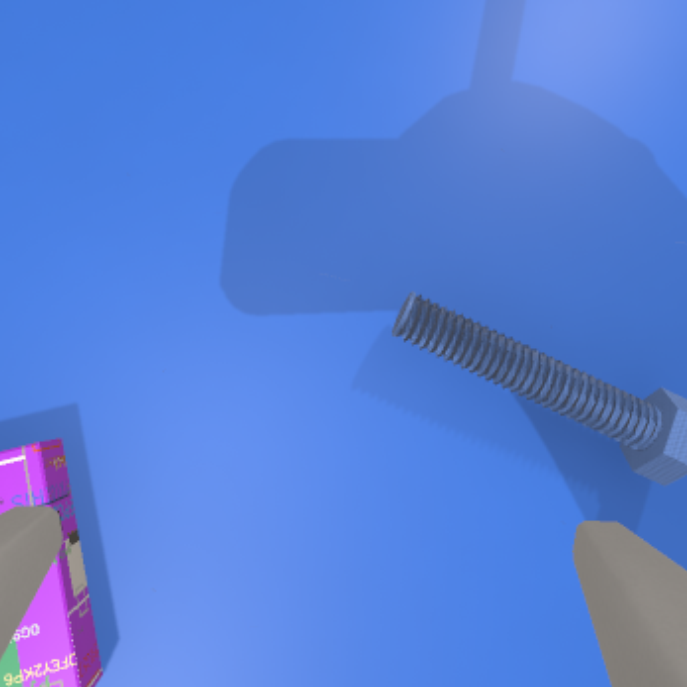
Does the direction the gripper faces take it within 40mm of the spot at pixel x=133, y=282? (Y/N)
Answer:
N
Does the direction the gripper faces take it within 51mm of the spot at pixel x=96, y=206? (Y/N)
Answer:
N
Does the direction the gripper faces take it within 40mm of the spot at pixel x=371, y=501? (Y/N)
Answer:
N
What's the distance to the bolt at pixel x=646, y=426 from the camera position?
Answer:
approx. 233mm
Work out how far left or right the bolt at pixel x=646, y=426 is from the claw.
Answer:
right 114mm
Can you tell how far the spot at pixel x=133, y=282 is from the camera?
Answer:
approx. 241mm
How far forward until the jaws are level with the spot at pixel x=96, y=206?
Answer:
approx. 149mm
